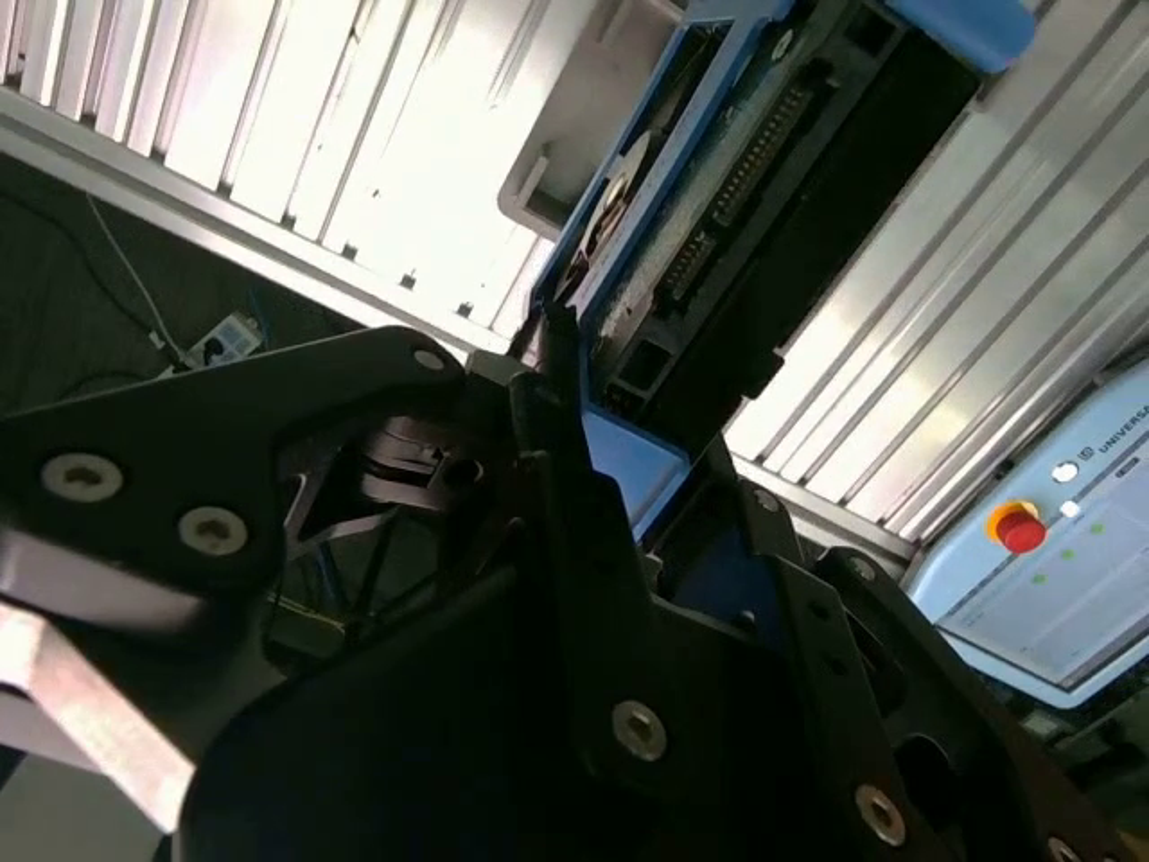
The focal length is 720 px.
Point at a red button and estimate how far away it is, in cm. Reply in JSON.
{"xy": [1022, 528], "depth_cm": 49.2}
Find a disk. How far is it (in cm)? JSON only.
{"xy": [719, 200], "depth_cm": 10.9}
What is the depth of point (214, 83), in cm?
39.7
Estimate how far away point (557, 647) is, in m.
0.068
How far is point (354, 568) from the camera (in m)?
1.507
